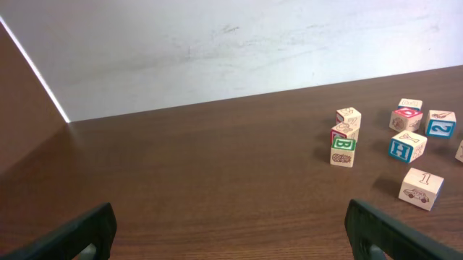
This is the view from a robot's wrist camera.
Along the tool's pointing axis, how far past the tip is the numeral block at column 441, row 120? The numeral block at column 441, row 120: 24.8 cm.
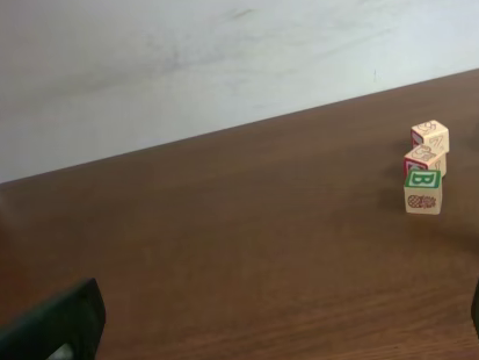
Along the tool's pointing axis, how far past the tip is the numeral block at column 430, row 134? The numeral block at column 430, row 134: 31.6 cm.
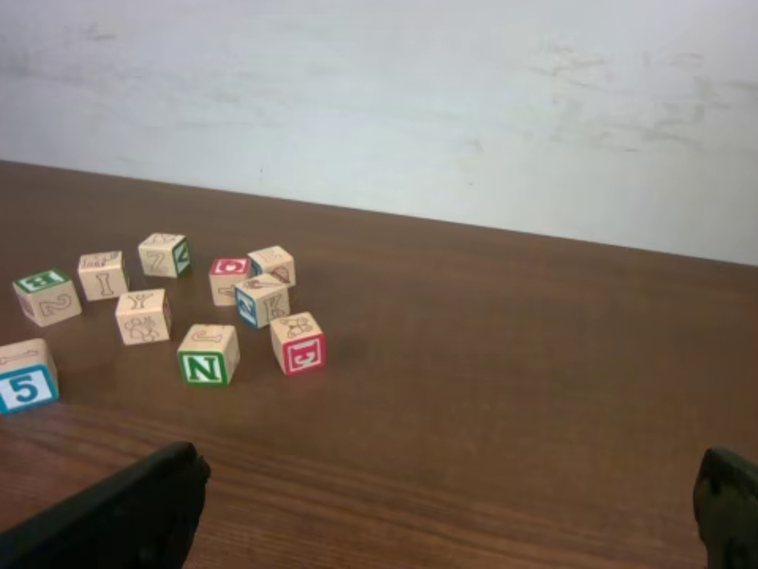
Along the tool's pointing axis, how far past the tip is the numeral block at column 296, row 331? The numeral block at column 296, row 331: 24.4 cm.
